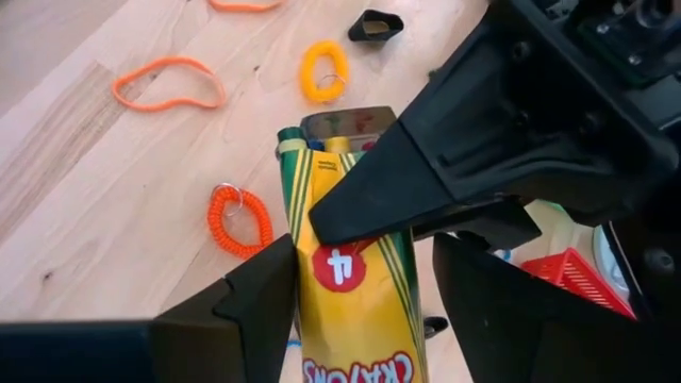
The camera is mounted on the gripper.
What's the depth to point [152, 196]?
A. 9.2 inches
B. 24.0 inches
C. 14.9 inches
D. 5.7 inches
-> A. 9.2 inches
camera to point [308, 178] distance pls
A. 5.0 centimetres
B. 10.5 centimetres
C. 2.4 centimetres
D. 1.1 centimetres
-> B. 10.5 centimetres
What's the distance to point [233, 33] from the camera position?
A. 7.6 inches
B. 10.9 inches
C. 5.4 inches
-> B. 10.9 inches
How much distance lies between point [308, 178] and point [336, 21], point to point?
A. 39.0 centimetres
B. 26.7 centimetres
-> B. 26.7 centimetres
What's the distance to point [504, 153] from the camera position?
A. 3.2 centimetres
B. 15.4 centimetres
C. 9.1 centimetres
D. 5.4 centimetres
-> C. 9.1 centimetres
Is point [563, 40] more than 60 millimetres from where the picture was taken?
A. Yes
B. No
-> A. Yes
